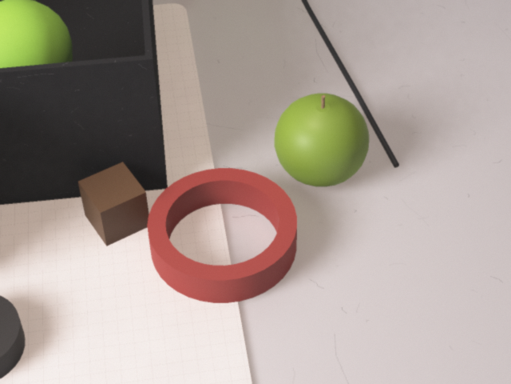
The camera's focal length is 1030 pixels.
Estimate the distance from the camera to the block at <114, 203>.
685 millimetres
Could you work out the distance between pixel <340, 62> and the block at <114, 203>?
247 millimetres
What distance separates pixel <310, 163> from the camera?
705 millimetres
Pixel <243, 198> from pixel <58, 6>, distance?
285 millimetres
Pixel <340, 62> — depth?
832 millimetres
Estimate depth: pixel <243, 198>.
722 millimetres
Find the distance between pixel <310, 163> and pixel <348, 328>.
119 millimetres
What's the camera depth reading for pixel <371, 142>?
774 millimetres
